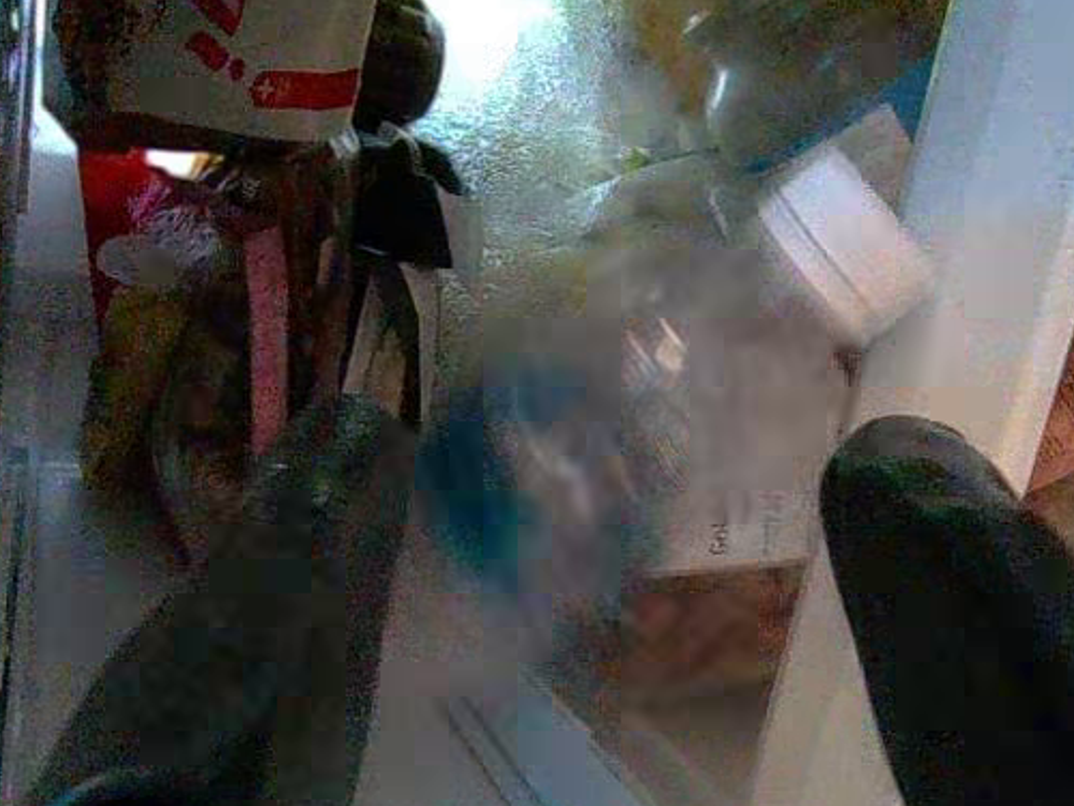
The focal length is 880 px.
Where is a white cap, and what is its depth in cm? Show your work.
Pixel: (845, 250)
Opposite edges: (796, 282), (888, 206)
Apparent size = √((888 - 796)² + (282 - 206)²) = 119 px
Real size ≈ 2.1 cm
Depth = focal length · real size / apparent size = 880 · 2.1 / 119 = 15.5 cm
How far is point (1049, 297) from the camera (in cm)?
13.9
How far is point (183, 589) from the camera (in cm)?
6.6
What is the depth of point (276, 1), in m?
0.243
